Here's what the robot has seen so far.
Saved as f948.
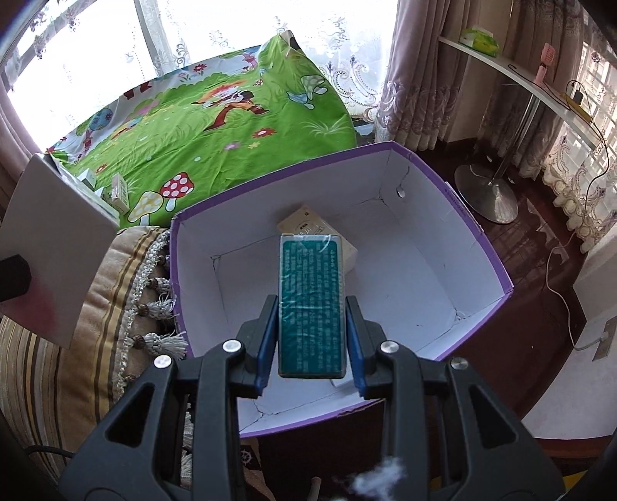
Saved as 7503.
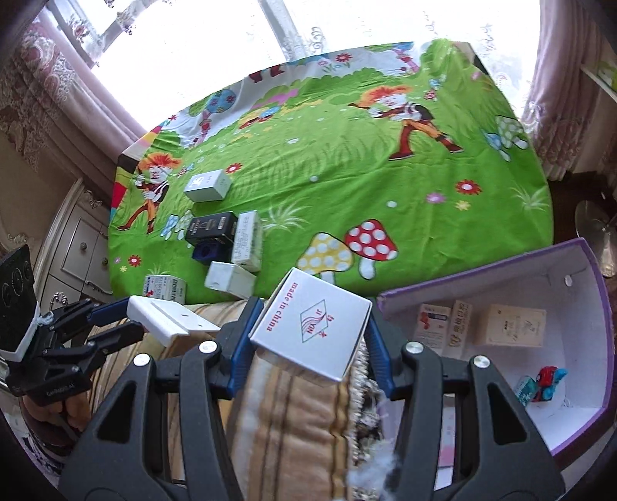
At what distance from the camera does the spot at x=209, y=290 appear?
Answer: 0.305 m
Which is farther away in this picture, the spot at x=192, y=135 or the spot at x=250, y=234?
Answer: The spot at x=192, y=135
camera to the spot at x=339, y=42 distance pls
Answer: 0.507 m
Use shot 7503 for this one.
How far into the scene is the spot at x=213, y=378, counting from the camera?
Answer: 0.064 m
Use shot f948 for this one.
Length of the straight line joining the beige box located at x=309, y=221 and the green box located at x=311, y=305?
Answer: 0.203 m
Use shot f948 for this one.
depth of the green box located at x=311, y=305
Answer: 0.104 m
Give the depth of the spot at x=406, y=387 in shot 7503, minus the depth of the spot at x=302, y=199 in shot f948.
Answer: -0.246 m
